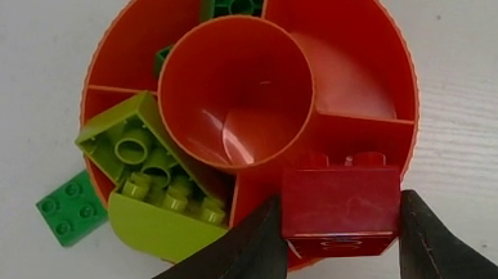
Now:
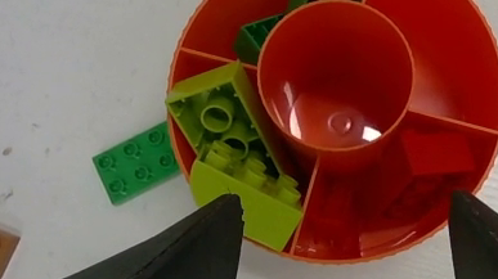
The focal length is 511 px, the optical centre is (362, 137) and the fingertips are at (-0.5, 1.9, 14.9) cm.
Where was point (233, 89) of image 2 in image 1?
[140, 120]
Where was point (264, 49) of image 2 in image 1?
[161, 77]
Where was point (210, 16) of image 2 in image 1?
[114, 49]
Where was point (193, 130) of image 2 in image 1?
[113, 165]
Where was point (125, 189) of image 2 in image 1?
[73, 230]
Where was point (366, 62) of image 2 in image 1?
[277, 72]
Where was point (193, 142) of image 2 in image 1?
[113, 176]
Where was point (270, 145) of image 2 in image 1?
[190, 169]
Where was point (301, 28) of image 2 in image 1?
[196, 51]
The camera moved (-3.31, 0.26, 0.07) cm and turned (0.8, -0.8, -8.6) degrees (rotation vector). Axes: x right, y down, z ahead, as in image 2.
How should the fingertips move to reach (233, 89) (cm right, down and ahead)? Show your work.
In image 1: (140, 120)
Lens distortion: small
Corrected for the turn = (140, 120) rotated by (-0.8, 0.8, 8.6) degrees = (153, 95)
Parallax in x = 153 - 233 = -80 px
Pixels from centre = 153 - 362 = -209 px
Depth = (focal length * move right - pixels from centre * move ahead) / parallax = (511 * (-3.31) - (-209) * 0.07) / (-80) = (-1691.41 - (-14.63)) / (-80) = -1676.78 / (-80) = 21.0 cm
Right of the camera = (x - centre x) * depth / focal length = (233 - 362) * 21.0 / 511 = -5.3 cm
Down from the camera = (y - centre y) * depth / focal length = (89 - 137) * 21.0 / 511 = -2.0 cm
From the fingertips = (right, down, depth) - fingertips = (-5.3, -2.0, 21.0) - (-0.5, 1.9, 14.9) = (-4.8, -3.9, 6.1) cm
If I closed now, would that point be between the fingertips? no
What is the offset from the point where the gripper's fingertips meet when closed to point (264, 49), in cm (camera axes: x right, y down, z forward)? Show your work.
In image 1: (161, 77)
Lens distortion: small
Corrected for the turn = (161, 77) rotated by (-0.8, 0.8, 8.6) degrees = (180, 56)
Parallax in x = 180 - 264 = -84 px
Pixels from centre = 180 - 362 = -182 px
Depth = (focal length * move right - pixels from centre * move ahead) / parallax = (511 * (-3.31) - (-182) * 0.07) / (-84) = (-1691.41 - (-12.74)) / (-84) = -1678.67 / (-84) = 20.0 cm
Right of the camera = (x - centre x) * depth / focal length = (264 - 362) * 20.0 / 511 = -3.8 cm
Down from the camera = (y - centre y) * depth / focal length = (49 - 137) * 20.0 / 511 = -3.4 cm
From the fingertips = (right, down, depth) - fingertips = (-3.8, -3.4, 20.0) - (-0.5, 1.9, 14.9) = (-3.3, -5.3, 5.1) cm
If I closed now, would that point be between the fingertips? no
